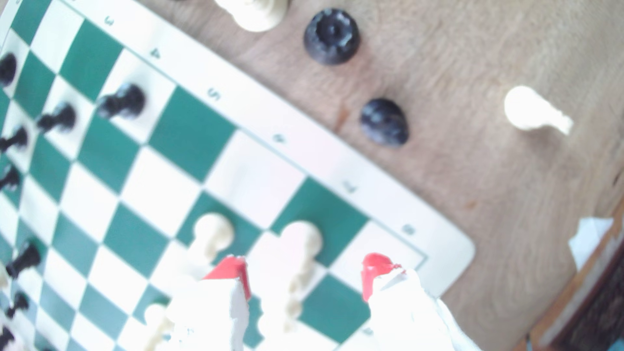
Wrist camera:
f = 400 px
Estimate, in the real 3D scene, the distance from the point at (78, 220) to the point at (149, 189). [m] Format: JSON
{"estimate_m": 0.060}
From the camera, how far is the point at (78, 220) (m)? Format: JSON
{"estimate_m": 0.193}
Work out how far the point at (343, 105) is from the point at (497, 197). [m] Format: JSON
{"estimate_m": 0.091}
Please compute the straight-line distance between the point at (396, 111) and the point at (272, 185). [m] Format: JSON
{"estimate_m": 0.066}
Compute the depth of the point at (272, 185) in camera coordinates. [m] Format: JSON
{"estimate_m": 0.187}
